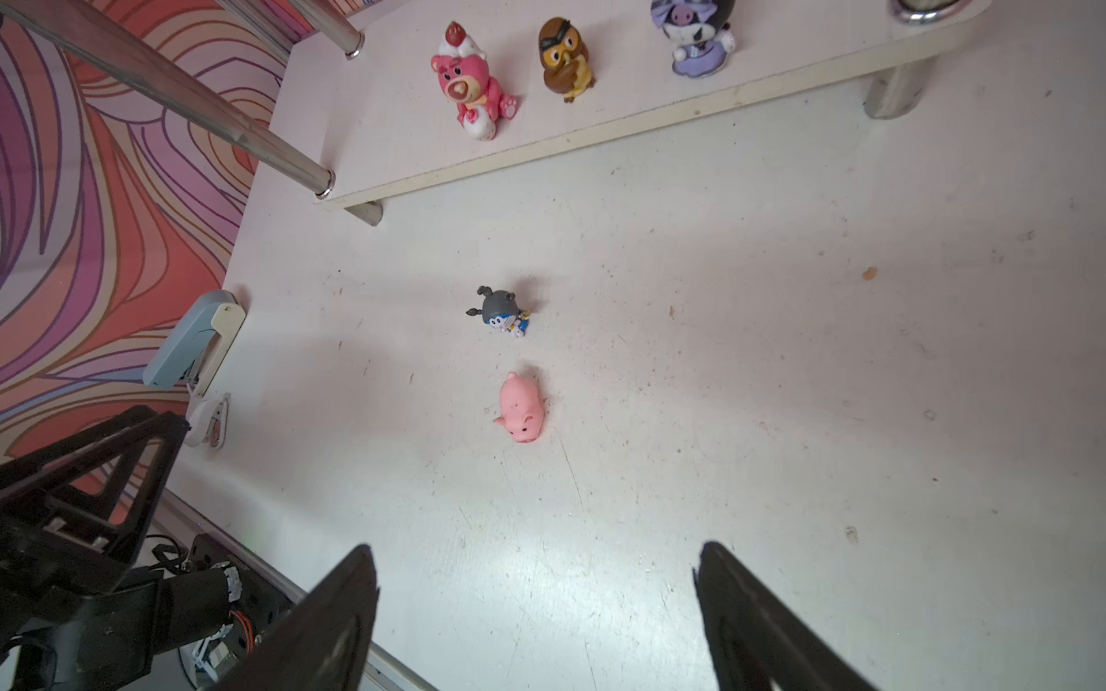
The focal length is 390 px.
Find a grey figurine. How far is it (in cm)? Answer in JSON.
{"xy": [501, 312], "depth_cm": 30.5}
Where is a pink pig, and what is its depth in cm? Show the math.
Pixel: (520, 401)
Edges: (500, 404), (544, 412)
Apparent size = √((544 - 500)² + (412 - 404)²) = 45 px
Real size ≈ 3.4 cm
Depth = focal length × real size / apparent size = 390 × 3.4 / 45 = 29.5 cm
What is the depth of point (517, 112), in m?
0.302
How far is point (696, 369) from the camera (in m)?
0.264
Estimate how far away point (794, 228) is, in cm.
25.4
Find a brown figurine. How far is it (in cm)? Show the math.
Pixel: (562, 49)
Edges: (542, 64), (588, 53)
Apparent size = √((588 - 542)² + (64 - 53)²) = 47 px
Real size ≈ 3.0 cm
Depth = focal length × real size / apparent size = 390 × 3.0 / 47 = 24.9 cm
